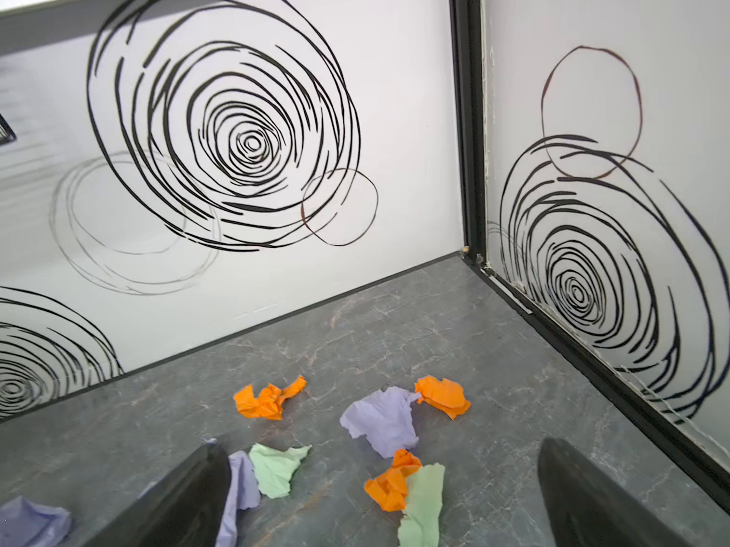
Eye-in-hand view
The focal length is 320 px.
From the fingertips, the distance to the lilac scrap at (x=378, y=417) comes to 24.1 cm.
